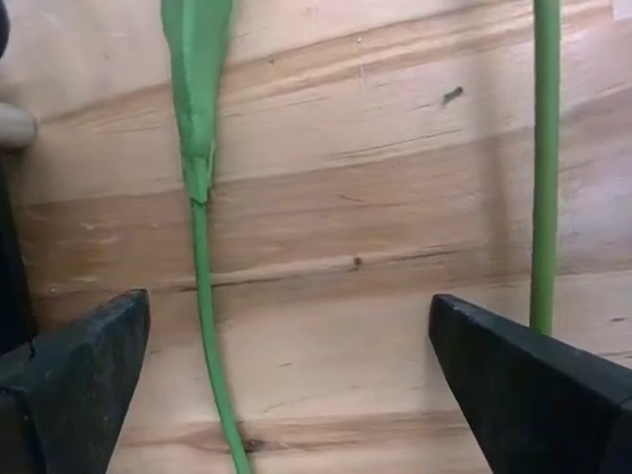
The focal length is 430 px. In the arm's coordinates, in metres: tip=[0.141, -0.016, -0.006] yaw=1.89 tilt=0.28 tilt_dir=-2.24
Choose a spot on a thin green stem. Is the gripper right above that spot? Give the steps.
Thin green stem: at (206, 316)
Where the gripper would land: (299, 307)
Gap right in the picture ~ -0.026 m
Gap up in the picture ~ -0.003 m
Picture right, in the arm's axes = (cos(yaw), sin(yaw)) = (cos(1.89), sin(1.89)) = (-0.314, 0.949)
Picture up, in the arm's axes = (-sin(yaw), cos(yaw)) = (-0.949, -0.314)
Move = gap right * picture right + gap up * picture up = -0.026 * (-0.314, 0.949) + (-0.003) * (-0.949, -0.314) = (0.011, -0.024) m
Target = tip + move = (0.141, -0.016) + (0.011, -0.024) = (0.152, -0.040) m
Distance to move = sqrt(0.011**2 + (-0.024)**2) = 0.026 m
Lined up (within 0.02 m)? 0.026 >= 0.02, so no
